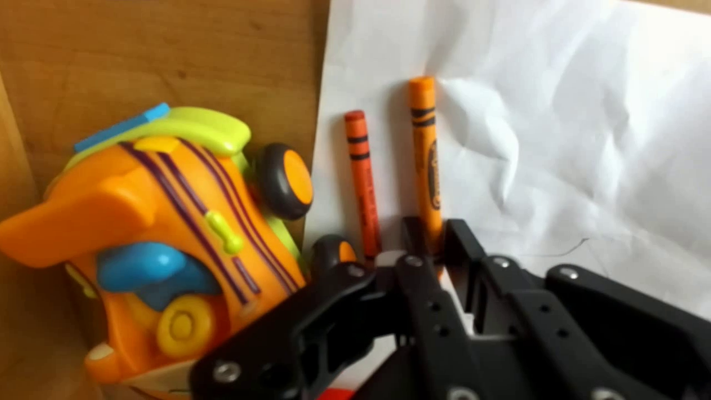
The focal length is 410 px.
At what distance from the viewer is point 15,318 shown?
174 mm

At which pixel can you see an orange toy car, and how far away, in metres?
[188,210], 0.117 metres

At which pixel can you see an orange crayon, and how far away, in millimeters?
(427,150), 145 millimeters

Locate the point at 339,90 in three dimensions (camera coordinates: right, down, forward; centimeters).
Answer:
(-0.7, -3.9, 14.3)

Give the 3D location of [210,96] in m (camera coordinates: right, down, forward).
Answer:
(-0.054, -0.038, 0.148)

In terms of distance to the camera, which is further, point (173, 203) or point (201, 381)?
point (173, 203)

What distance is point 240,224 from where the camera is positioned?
0.127 metres

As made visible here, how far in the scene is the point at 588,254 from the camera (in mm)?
163

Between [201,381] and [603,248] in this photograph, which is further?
[603,248]

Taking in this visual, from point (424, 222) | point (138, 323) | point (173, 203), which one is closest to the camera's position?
point (173, 203)

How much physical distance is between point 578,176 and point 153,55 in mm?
159

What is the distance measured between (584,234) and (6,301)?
0.772ft

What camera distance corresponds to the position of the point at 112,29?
14.0 cm

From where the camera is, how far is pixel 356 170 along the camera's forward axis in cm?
15.1

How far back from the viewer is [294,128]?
0.151 metres

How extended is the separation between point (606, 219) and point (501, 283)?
6.7cm

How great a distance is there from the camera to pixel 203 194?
0.120 metres

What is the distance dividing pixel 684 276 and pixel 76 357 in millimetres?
283

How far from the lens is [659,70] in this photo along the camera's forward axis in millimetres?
131

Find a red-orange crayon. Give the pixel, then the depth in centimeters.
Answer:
(362,178), 15.2 centimeters
